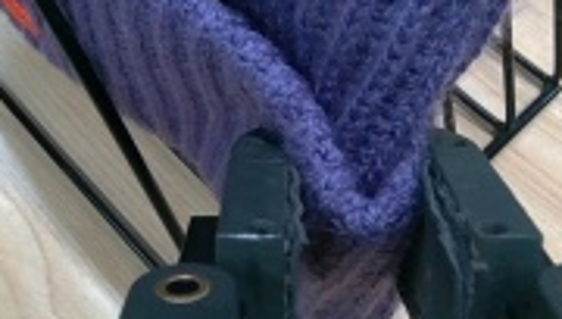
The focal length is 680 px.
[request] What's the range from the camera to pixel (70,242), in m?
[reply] 0.222 m, roughly.
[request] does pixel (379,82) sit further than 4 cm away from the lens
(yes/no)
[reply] Yes
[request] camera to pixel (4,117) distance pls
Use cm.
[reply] About 24.1 cm.
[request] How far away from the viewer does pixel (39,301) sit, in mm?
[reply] 214 mm from the camera.
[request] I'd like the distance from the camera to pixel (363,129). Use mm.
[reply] It's roughly 81 mm from the lens.
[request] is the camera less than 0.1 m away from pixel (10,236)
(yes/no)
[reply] No
